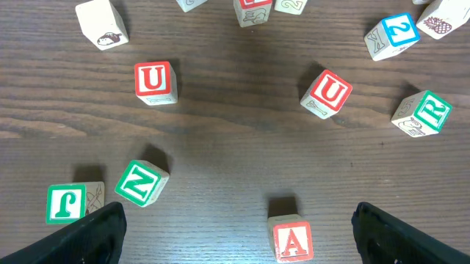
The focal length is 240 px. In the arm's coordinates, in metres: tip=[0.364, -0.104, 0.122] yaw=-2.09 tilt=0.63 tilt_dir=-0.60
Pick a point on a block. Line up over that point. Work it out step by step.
Block: at (293, 238)
Spot straight below the gripper: (227, 192)
Offset right in the image ≈ 0.053 m
Offset up in the image ≈ -0.034 m
Image right, in the arm's axes = (cos(yaw), sin(yaw)) = (cos(-2.09), sin(-2.09)) = (-0.496, -0.868)
Image up, in the arm's axes = (-sin(yaw), cos(yaw)) = (0.868, -0.496)
Move = offset right × image right + offset up × image up = 0.053 × (-0.496, -0.868) + (-0.034) × (0.868, -0.496) = (-0.056, -0.029) m
New position = tip + move = (0.364, -0.104) + (-0.056, -0.029) = (0.308, -0.133) m
Length of the move = √((-0.056)² + (-0.029)²) = 0.063 m
Lined up before the move (within 0.02 m)? 0.063 ≥ 0.02, so no
